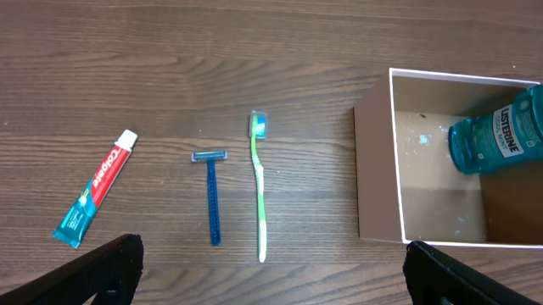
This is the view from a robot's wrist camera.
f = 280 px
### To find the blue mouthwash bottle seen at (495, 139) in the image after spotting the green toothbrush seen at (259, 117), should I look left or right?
right

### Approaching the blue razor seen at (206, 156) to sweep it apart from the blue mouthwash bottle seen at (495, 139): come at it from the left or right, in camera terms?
right

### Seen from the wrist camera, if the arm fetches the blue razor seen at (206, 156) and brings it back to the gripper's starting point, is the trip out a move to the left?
yes

